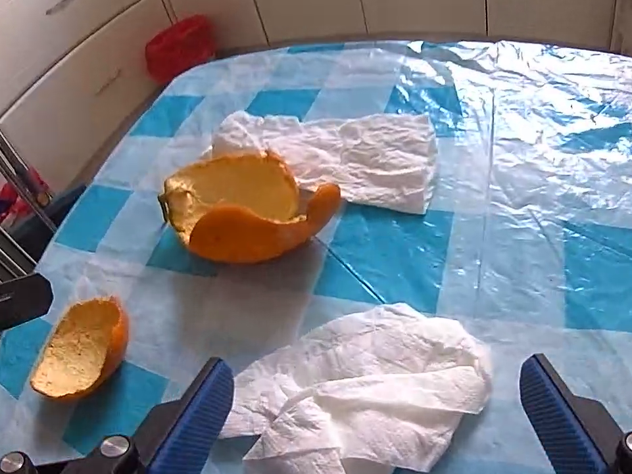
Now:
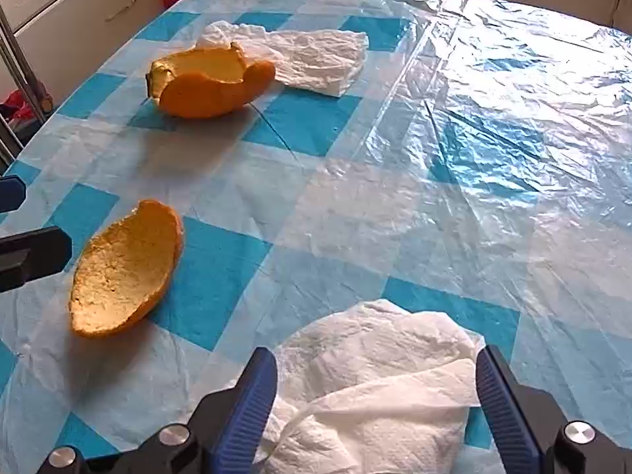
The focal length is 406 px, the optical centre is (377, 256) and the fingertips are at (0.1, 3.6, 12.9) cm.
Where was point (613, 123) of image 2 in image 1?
out of view
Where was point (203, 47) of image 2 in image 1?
[226, 153]
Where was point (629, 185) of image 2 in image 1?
out of view
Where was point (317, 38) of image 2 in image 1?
[369, 127]
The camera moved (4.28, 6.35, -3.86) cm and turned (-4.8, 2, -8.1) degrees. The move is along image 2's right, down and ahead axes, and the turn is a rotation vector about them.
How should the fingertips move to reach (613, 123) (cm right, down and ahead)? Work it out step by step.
In image 1: out of view, so can't triangulate
Estimated depth ≈ 21.0 cm
Right of the camera ≈ 14.6 cm
Down from the camera ≈ -8.2 cm
From the fingertips = (right, down, depth) - fingertips = (14.6, -8.2, 21.0) - (0.1, 3.6, 12.9) = (14.5, -11.8, 8.1) cm
Between the fingers? no
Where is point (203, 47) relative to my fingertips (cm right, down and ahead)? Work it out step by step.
In image 1: (226, 153)
Lens distortion: too large to triangulate
Estimated depth ≈ 25.3 cm
Right of the camera ≈ -12.9 cm
Down from the camera ≈ -15.6 cm
From the fingertips = (right, down, depth) - fingertips = (-12.9, -15.6, 25.3) - (0.1, 3.6, 12.9) = (-13.0, -19.2, 12.4) cm
Between the fingers? no
